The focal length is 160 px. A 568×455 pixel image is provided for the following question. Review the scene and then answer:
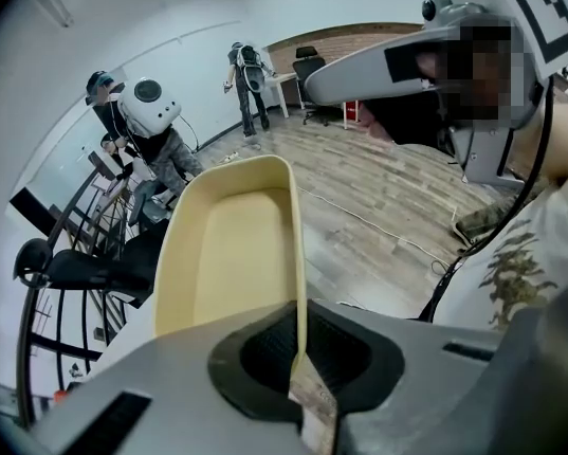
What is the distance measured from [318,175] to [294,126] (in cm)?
151.3

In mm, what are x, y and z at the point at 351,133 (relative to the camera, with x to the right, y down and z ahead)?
(938, -1328, 1939)

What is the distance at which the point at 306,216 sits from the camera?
4.386 feet

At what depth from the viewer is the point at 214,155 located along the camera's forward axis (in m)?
2.642

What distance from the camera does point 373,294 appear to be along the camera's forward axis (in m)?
0.862

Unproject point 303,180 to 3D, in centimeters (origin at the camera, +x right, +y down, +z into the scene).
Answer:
(19.4, -48.9, 160.8)

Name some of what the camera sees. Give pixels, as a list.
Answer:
- container (235, 250)

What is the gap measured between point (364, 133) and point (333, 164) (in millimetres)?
869

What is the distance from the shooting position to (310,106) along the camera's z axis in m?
2.871

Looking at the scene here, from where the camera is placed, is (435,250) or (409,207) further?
(409,207)

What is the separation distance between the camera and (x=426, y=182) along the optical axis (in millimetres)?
1180

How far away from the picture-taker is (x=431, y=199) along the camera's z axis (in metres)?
1.077

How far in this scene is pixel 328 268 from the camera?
1.043 m

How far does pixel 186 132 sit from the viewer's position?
2704mm

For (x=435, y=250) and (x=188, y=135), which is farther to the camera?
(x=188, y=135)

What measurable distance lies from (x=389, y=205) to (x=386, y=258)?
1.603ft

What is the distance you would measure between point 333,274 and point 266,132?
8.684ft

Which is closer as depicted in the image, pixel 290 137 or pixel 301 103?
pixel 290 137
